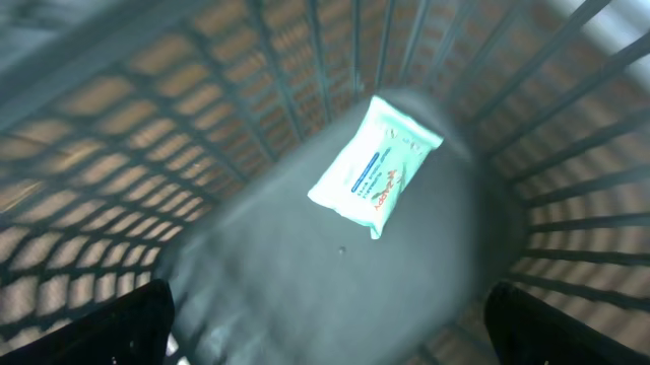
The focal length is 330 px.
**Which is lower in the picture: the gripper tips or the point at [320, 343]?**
the point at [320, 343]

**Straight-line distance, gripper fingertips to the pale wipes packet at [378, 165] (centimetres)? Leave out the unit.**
25.7

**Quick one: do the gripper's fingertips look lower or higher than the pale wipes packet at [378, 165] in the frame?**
lower

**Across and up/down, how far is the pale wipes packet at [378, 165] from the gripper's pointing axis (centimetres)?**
right by 5.2 and down by 6.2

